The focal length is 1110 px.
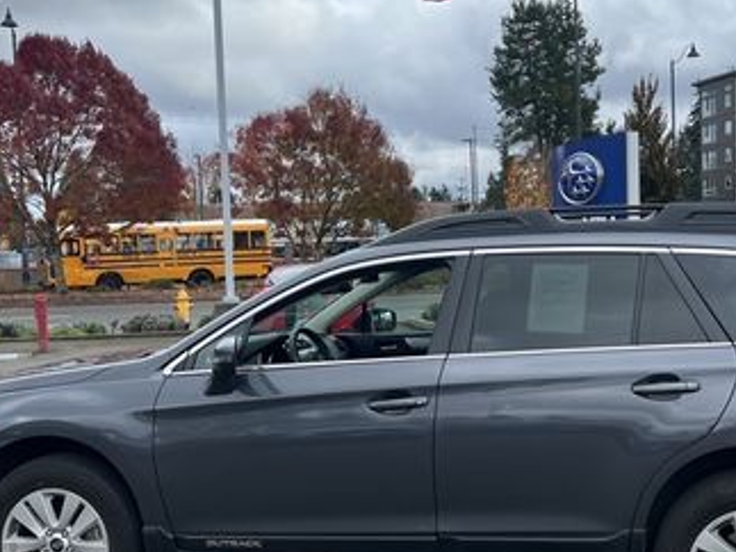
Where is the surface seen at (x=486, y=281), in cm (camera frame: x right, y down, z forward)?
(49, 2, 458)

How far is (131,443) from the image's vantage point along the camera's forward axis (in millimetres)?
4809

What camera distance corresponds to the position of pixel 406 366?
4551 millimetres

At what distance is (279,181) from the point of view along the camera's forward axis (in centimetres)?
3923

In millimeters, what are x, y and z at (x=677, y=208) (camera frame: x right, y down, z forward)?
(1330, -290, 4666)

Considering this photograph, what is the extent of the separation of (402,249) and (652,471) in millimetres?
1438

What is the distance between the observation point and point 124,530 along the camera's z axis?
4.85 m

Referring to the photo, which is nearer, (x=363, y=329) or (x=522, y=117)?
(x=363, y=329)

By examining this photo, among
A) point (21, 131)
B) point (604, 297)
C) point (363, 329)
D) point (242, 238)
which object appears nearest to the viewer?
point (604, 297)

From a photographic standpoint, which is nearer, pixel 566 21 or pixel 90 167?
pixel 90 167

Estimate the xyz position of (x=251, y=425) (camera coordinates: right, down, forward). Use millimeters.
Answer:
(-476, 619, 4668)

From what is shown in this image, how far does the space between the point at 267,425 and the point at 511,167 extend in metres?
53.2

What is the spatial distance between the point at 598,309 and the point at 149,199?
2970 cm

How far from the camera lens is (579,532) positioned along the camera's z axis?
4.28m

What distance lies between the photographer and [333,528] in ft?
15.0

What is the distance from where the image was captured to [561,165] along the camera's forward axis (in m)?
20.1

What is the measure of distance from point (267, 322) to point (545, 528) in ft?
4.94

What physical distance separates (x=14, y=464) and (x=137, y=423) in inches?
26.8

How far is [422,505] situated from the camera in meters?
4.46

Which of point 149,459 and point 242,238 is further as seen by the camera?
point 242,238

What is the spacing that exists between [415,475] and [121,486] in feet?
4.37

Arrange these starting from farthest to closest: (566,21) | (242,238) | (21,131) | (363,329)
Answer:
(566,21)
(242,238)
(21,131)
(363,329)

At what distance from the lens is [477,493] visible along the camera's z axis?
14.4ft
